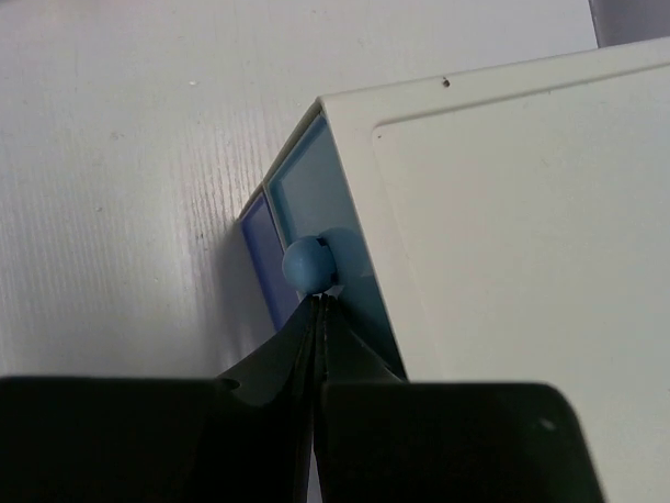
<question>Along the viewing direction, how far away is the surface at <13, 80>? Tell me briefly.</question>
<answer>Looks like 22.2 cm.</answer>
<question>What's the range from the camera to the surface at <423, 333>? Tell me briefly.</question>
<answer>About 10.6 cm from the camera.</answer>
<question>Which lies at a shorter distance from the camera: the surface at <593, 351> or the surface at <295, 216>? Answer in a sentence.</question>
<answer>The nearer one is the surface at <593, 351>.</answer>
